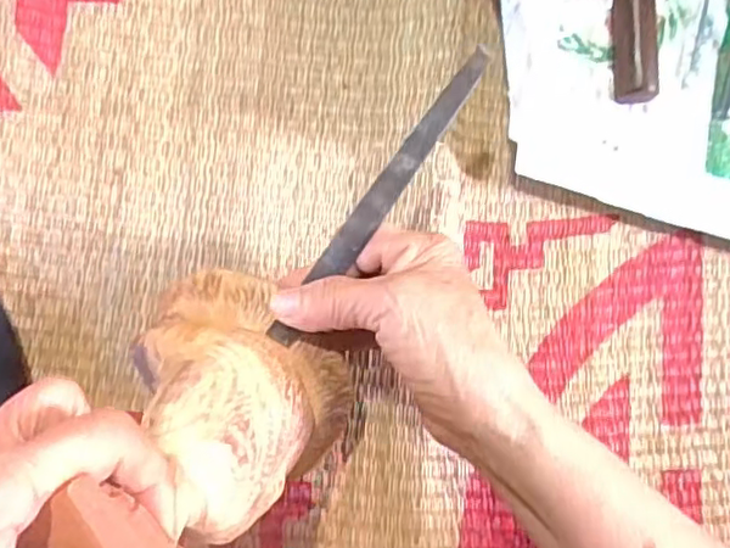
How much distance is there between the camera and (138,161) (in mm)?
420

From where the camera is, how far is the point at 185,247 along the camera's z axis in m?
0.417

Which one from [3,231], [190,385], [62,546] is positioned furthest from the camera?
[3,231]

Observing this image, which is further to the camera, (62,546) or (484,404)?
(484,404)

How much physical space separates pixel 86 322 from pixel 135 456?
8.18 inches

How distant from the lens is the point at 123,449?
0.732ft

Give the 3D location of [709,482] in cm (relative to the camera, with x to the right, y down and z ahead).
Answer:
(18.8, 11.4, 41.3)

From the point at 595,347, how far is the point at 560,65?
0.513ft

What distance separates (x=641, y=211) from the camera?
414 mm

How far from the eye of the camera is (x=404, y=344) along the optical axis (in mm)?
309

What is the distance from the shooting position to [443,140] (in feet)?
1.322

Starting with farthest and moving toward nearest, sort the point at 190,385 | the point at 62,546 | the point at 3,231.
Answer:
the point at 3,231, the point at 190,385, the point at 62,546

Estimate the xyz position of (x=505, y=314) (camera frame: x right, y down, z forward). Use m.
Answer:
(0.078, 0.023, 0.417)

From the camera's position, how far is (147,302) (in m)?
0.414

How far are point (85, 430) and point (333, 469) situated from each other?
0.694 ft

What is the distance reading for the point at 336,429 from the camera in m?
0.370

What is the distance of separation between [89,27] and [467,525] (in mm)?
347

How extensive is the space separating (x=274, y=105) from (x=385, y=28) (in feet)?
0.248

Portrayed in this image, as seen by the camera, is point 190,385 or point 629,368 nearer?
point 190,385

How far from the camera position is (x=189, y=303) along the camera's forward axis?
359mm

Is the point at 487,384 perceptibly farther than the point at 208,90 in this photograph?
No

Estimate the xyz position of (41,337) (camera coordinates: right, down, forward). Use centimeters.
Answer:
(-17.8, 3.5, 41.2)

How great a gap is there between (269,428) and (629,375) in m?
0.211
